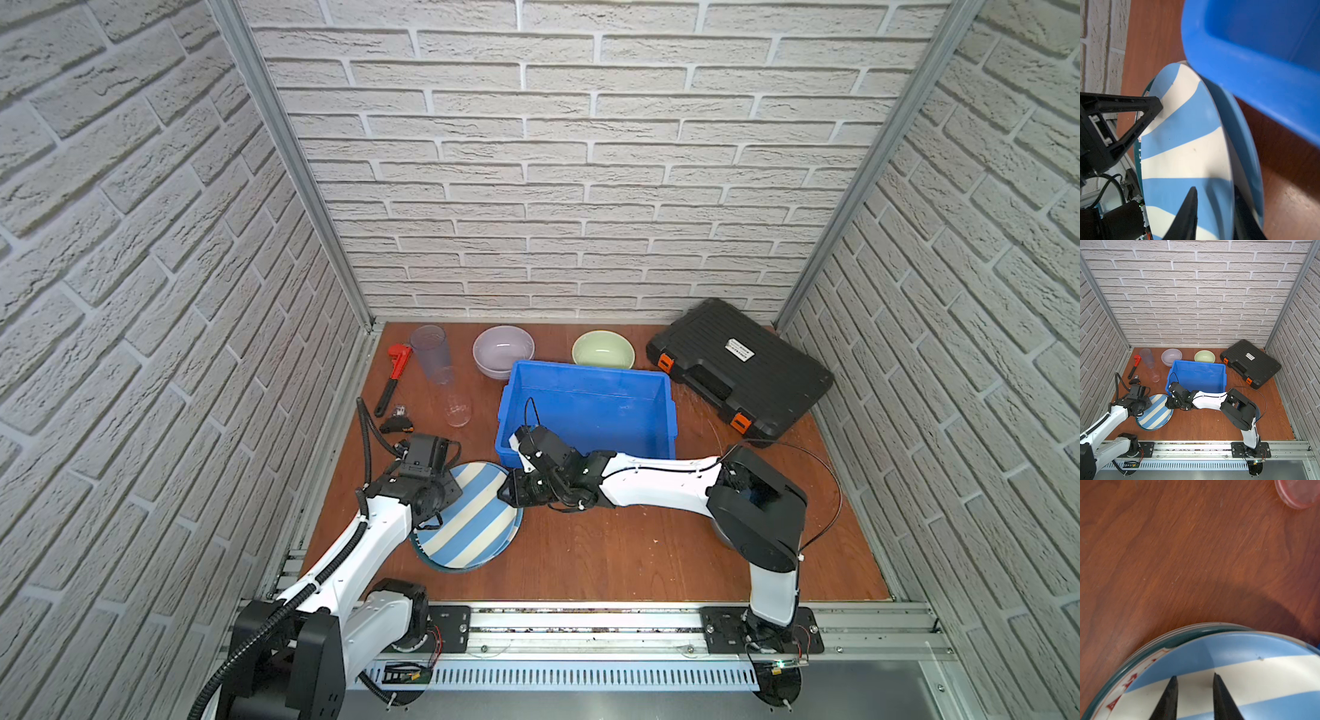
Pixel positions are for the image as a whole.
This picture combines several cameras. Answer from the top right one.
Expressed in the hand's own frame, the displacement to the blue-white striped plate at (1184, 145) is 0.025 meters to the left, 0.008 meters up and 0.040 meters forward.
